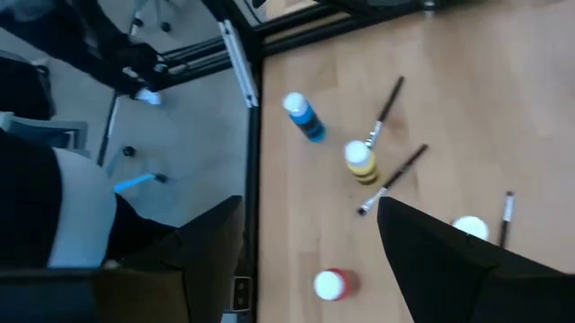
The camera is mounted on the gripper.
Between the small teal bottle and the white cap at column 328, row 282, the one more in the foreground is the white cap.
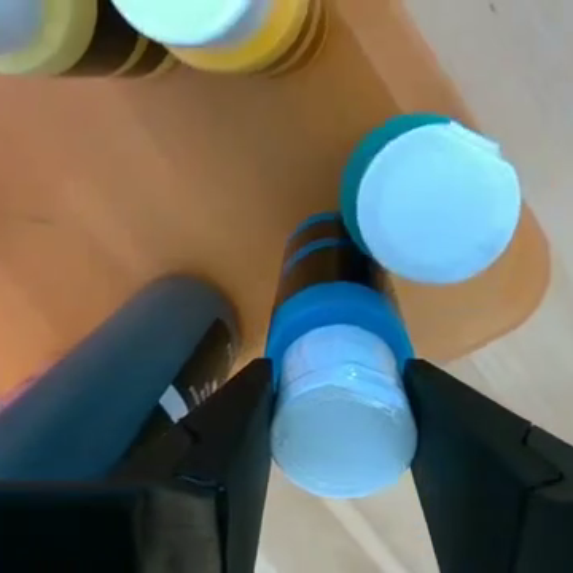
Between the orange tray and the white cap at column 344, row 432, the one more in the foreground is the white cap.
